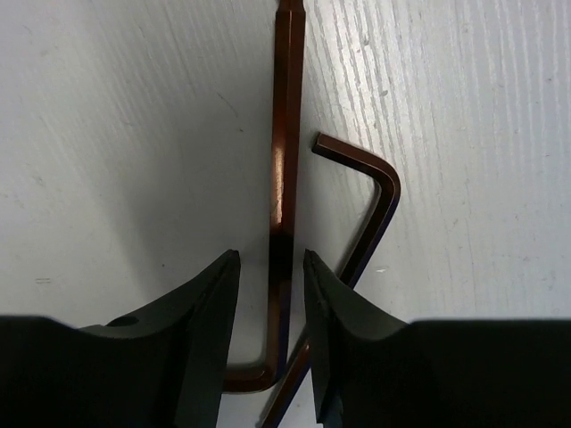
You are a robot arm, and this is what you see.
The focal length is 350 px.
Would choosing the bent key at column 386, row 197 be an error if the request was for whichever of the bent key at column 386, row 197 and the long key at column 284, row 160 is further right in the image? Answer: No
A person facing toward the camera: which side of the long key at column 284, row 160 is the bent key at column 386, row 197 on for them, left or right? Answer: Left
